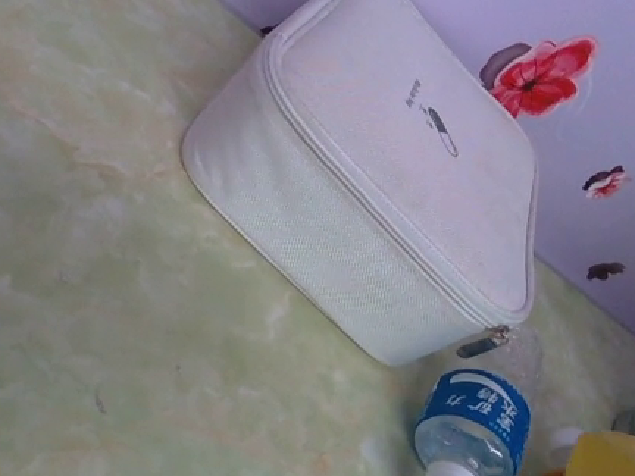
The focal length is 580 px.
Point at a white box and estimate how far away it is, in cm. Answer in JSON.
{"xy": [362, 159], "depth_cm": 31.7}
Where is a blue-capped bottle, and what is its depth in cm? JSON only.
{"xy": [472, 426], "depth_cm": 33.5}
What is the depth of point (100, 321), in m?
0.276
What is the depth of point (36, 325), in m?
0.256
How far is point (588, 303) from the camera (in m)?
0.680
